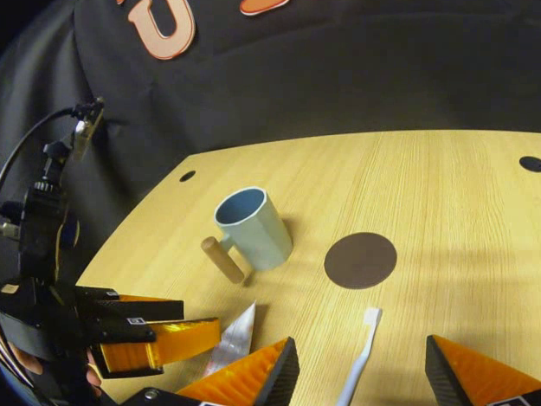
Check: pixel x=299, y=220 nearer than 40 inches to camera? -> Yes
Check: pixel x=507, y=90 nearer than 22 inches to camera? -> Yes
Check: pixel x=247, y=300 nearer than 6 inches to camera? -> No
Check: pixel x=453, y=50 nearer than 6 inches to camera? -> No
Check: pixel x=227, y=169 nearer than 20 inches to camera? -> No
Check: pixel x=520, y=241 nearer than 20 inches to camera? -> Yes
